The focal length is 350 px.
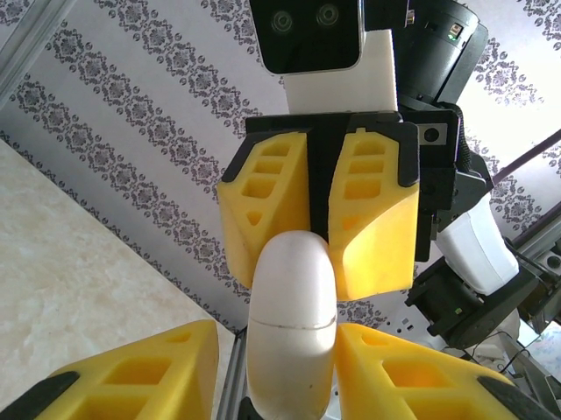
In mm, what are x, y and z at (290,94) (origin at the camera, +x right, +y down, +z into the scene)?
(7, -54, 159)

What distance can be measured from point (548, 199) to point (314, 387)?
861 millimetres

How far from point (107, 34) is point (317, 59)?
2.274 ft

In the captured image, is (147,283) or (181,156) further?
(181,156)

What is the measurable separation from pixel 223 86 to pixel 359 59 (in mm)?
596

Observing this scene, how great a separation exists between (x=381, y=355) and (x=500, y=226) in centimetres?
81.2

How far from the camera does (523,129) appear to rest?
68.1 cm

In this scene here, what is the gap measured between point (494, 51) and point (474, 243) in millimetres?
507

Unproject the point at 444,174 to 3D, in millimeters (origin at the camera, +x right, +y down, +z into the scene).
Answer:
(74, -17, 149)

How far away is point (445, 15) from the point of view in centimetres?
19.1

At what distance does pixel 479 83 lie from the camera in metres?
0.662

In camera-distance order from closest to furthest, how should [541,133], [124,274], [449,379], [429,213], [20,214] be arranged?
1. [449,379]
2. [429,213]
3. [20,214]
4. [124,274]
5. [541,133]

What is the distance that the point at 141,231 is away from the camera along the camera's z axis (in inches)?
30.16

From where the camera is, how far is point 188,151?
72.0cm

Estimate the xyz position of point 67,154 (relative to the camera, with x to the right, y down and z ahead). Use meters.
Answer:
(-0.443, -0.125, 0.729)

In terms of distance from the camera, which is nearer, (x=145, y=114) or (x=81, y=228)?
(x=81, y=228)

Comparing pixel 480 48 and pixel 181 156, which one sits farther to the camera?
pixel 181 156

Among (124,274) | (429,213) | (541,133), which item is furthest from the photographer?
(541,133)

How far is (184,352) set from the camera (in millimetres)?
72

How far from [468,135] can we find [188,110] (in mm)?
567

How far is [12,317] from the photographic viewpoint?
41.4 centimetres

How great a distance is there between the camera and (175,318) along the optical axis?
24.94 inches

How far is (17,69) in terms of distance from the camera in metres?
0.679
